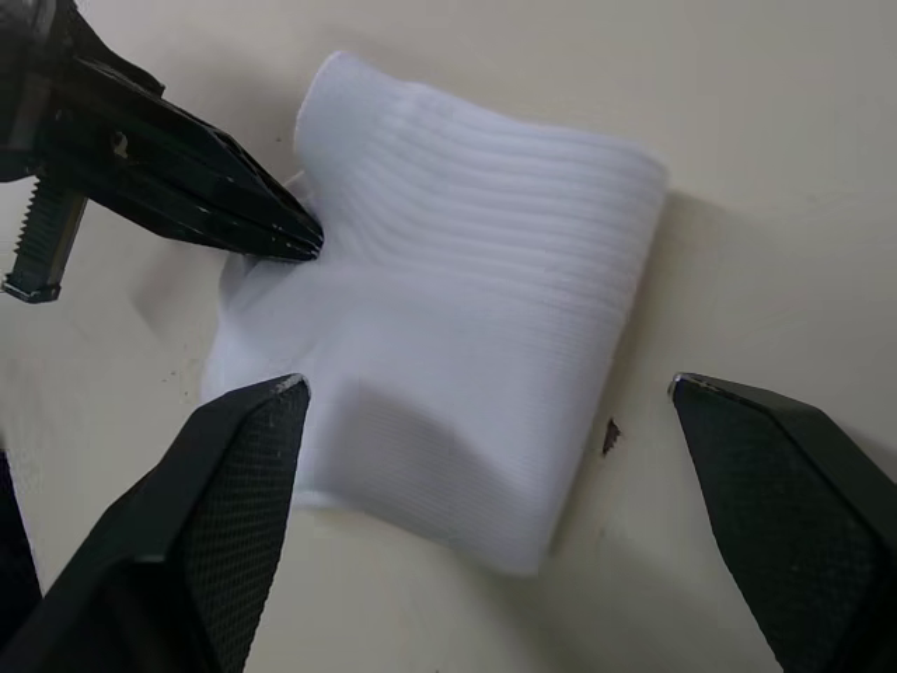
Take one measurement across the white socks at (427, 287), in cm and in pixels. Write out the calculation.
Actual size ≈ 9.2 cm
Edge pixels: (355, 508), (486, 109)
Size in the image = √((486 − 355)² + (508 − 109)²) = 420 px
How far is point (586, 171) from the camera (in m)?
0.106
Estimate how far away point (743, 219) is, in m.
0.105
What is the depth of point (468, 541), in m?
0.104
